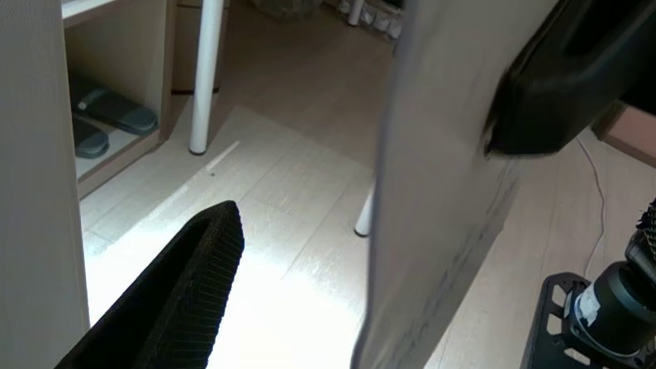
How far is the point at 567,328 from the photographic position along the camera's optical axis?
0.540m

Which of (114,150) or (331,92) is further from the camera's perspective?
(331,92)

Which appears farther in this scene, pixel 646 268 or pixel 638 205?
pixel 638 205

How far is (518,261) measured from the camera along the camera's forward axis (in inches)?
57.63

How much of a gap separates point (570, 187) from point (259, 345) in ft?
4.186

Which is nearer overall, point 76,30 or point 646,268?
point 646,268

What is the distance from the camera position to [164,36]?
1.247 metres

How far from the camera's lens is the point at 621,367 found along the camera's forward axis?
19.58 inches

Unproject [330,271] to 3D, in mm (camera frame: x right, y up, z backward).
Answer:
(6, -209, -1275)

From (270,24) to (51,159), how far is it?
1.719 metres

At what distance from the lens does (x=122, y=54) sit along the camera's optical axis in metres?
1.321

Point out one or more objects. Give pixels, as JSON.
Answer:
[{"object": "card", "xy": [432, 178]}]

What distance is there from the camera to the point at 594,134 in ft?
7.079

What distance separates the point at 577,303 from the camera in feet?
1.803

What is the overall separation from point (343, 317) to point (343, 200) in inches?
14.60

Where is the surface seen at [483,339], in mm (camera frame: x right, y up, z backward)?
(373, -376, -1235)

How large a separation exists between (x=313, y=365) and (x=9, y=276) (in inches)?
30.12

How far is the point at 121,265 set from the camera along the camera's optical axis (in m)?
1.145
